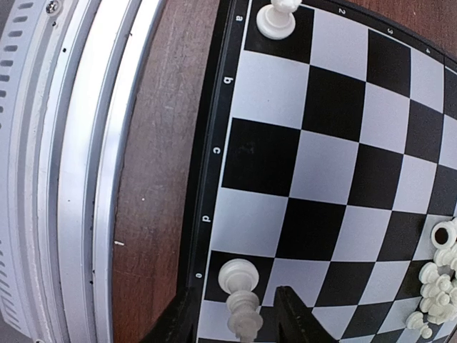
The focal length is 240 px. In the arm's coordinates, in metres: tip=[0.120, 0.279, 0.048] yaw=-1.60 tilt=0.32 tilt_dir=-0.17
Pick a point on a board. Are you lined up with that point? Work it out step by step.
Board: pixel (323, 179)
Going straight down, the gripper lands at: (235, 299)
Offset right in the picture ≈ 0.044 m
Offset up in the picture ≈ 0.047 m
Picture right, in the arm's axes = (cos(yaw), sin(yaw)) = (cos(-1.60), sin(-1.60)) = (-0.029, -1.000)
Picture up, in the arm's axes = (-sin(yaw), cos(yaw)) = (1.000, -0.029)
Move = offset right * picture right + offset up * picture up = 0.044 * (-0.029, -1.000) + 0.047 * (1.000, -0.029) = (0.046, -0.045) m
Target = tip + move = (0.120, 0.279) + (0.046, -0.045) = (0.166, 0.234) m
Distance to move = sqrt(0.046^2 + (-0.045)^2) = 0.064 m
Lined up (within 0.02 m)? 0.064 >= 0.02, so no
